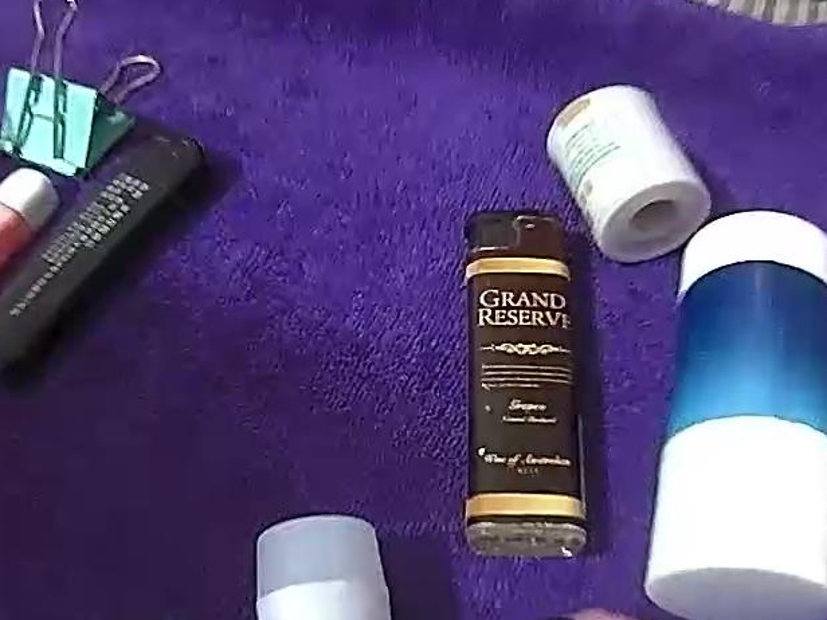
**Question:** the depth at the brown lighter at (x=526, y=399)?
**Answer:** about 16.1 centimeters

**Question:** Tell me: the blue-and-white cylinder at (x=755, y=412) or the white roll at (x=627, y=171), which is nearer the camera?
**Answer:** the blue-and-white cylinder

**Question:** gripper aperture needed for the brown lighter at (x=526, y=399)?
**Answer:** about 2.2 centimeters

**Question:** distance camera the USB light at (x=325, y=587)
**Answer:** about 13.6 centimeters

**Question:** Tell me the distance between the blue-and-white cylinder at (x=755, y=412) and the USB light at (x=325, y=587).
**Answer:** about 7.8 centimeters

